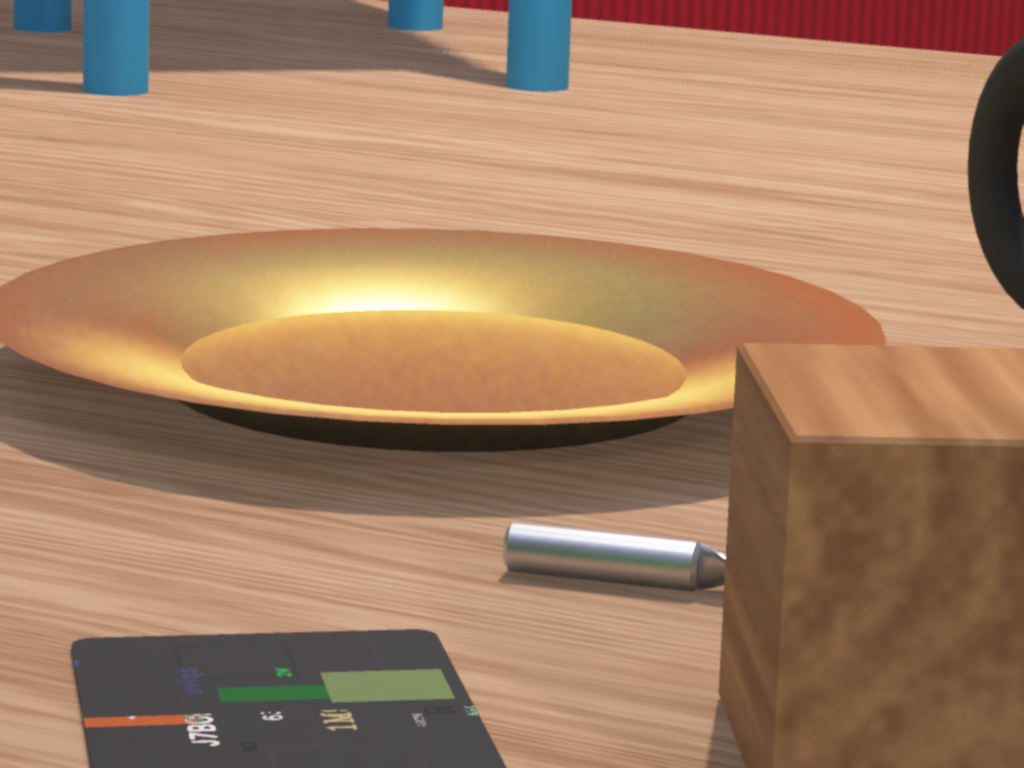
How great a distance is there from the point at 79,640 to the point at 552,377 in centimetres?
17.7

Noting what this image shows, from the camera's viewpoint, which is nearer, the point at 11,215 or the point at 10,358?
the point at 10,358

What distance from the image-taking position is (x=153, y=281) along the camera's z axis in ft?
2.144

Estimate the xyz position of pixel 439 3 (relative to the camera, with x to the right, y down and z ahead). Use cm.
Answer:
(-2.7, -14.2, 116.5)

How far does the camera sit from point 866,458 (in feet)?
1.253

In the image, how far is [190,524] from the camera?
20.44 inches

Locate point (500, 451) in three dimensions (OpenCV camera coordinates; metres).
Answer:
(-0.002, 0.012, 0.572)

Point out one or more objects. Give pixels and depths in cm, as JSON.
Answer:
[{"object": "plate", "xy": [419, 332], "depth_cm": 64.8}]

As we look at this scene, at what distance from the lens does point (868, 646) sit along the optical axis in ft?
1.272

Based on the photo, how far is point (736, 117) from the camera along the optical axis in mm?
980

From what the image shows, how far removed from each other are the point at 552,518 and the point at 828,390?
0.132 metres

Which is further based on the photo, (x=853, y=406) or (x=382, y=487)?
(x=382, y=487)

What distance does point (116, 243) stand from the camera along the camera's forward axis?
74.9cm

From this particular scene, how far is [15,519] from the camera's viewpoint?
1.701 ft

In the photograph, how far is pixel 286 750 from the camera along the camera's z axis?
0.414 meters

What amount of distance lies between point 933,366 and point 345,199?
412mm

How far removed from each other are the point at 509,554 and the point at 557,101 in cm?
51.9

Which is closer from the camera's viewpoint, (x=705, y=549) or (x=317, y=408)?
(x=705, y=549)
